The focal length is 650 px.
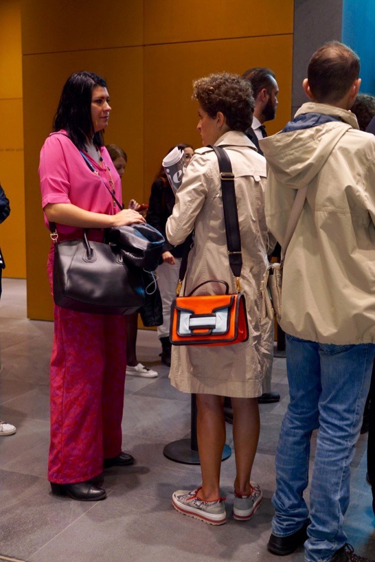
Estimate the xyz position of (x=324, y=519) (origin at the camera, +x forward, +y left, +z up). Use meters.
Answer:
(2.12, -0.45, -0.78)

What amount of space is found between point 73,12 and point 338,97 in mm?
4897

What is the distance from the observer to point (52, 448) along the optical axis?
112 inches

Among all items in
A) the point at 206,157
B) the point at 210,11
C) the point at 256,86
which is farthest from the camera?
the point at 210,11

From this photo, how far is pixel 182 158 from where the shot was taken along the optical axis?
2717mm

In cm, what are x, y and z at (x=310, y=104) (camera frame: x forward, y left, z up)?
(215, -41, 59)

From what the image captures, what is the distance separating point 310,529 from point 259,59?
14.5 feet

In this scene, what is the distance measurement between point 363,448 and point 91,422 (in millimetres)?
1495

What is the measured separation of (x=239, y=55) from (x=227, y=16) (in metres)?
0.37

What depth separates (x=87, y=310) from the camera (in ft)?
8.58

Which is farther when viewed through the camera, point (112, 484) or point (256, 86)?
point (256, 86)

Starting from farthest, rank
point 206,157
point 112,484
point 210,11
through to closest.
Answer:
point 210,11
point 112,484
point 206,157

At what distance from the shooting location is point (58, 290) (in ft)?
8.37

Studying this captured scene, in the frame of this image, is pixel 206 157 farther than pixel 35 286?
No

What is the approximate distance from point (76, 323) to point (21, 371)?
2.33 metres

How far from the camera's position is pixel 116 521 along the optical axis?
2.61 meters

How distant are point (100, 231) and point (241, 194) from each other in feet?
2.18

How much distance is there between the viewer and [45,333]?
6.16 m

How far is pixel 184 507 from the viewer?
8.77 ft

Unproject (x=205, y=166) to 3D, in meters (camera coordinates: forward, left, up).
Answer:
(2.43, -0.07, 0.43)

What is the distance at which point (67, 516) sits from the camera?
105 inches

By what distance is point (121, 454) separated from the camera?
3211mm

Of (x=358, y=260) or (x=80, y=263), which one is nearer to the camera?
(x=358, y=260)
